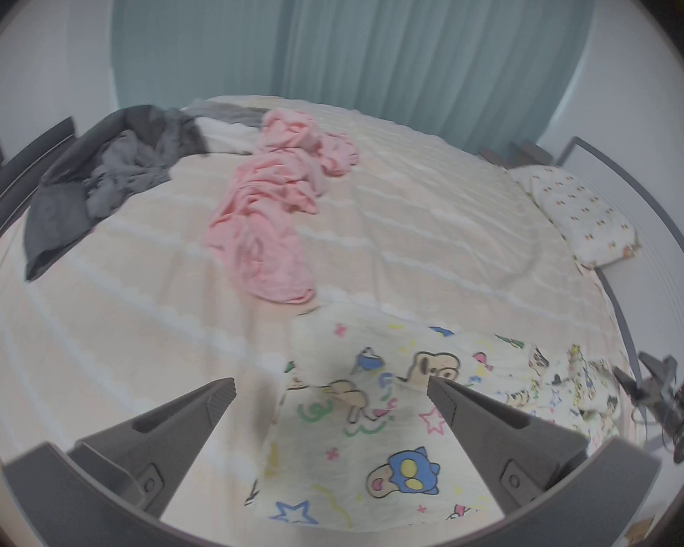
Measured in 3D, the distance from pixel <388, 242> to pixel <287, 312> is 6.1 inches.
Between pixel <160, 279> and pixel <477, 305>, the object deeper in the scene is pixel <477, 305>.
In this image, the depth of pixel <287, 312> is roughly 6.9 inches.
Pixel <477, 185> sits 21.3 inches from the camera.
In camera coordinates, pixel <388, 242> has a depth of 10.2 inches.
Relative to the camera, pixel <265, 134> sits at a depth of 10.7 inches.
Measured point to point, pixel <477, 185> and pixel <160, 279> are 30.0 inches apart.
